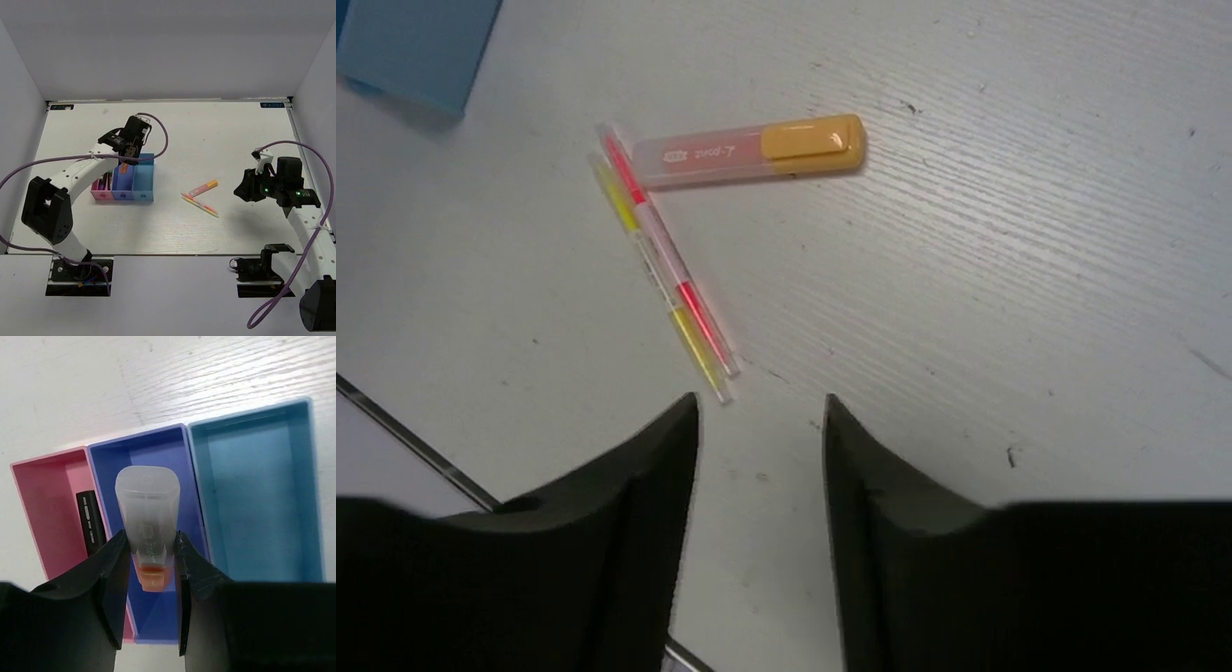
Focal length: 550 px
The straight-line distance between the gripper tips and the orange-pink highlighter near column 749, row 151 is 0.151 metres.
